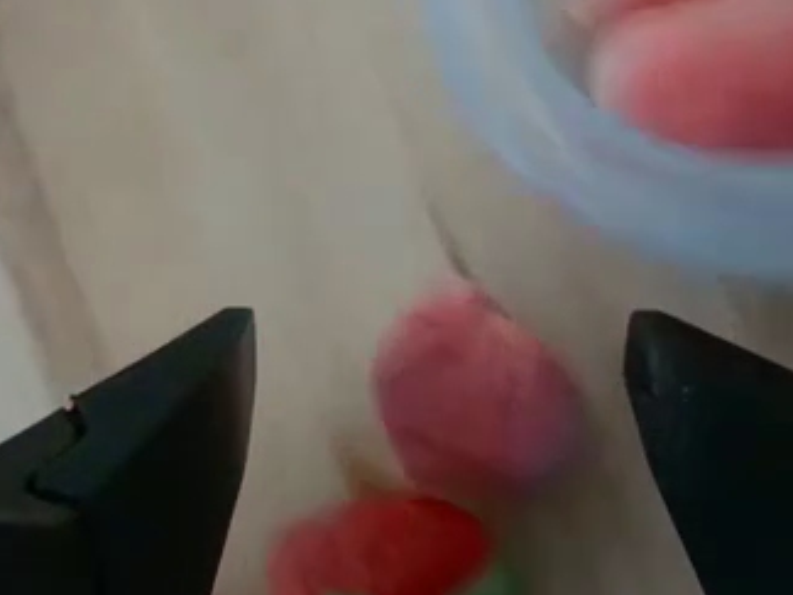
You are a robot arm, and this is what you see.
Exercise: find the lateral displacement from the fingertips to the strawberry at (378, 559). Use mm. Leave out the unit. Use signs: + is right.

-9

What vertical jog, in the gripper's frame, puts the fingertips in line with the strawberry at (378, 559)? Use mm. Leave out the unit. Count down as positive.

25

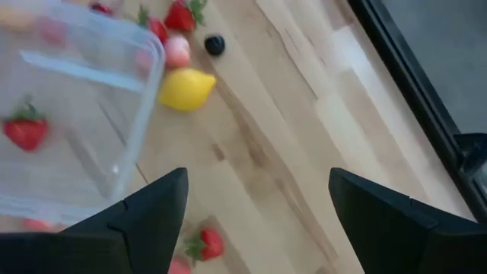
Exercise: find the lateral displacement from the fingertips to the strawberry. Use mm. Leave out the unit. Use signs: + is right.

-205

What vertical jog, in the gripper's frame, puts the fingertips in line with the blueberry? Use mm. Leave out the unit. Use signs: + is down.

-54

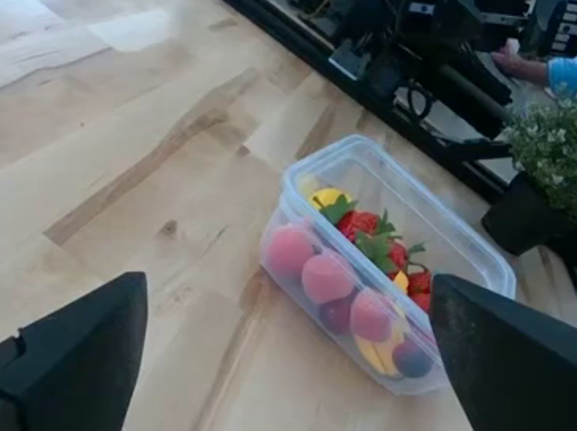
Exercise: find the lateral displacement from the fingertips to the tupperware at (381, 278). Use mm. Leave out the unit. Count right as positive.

70

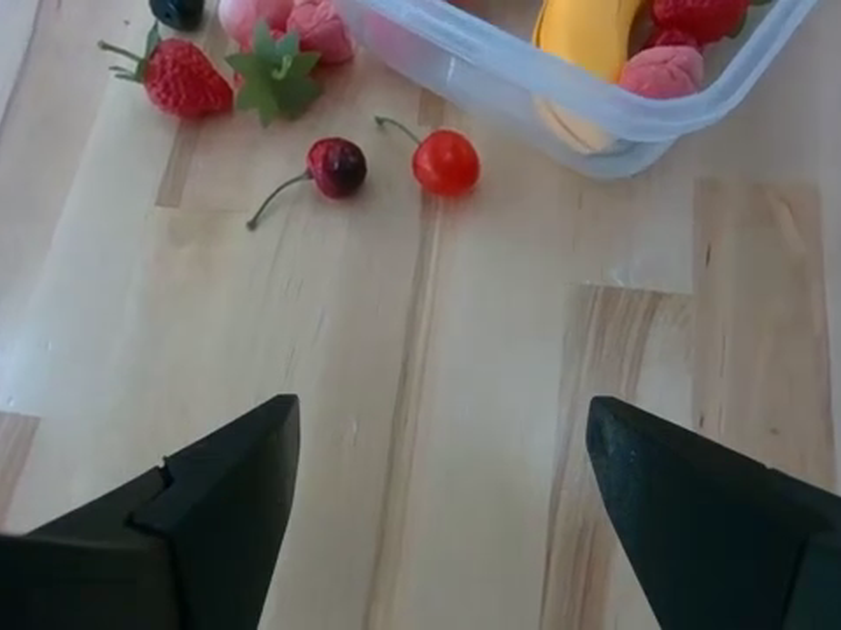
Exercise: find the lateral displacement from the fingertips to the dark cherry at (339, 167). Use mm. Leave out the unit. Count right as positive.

-32

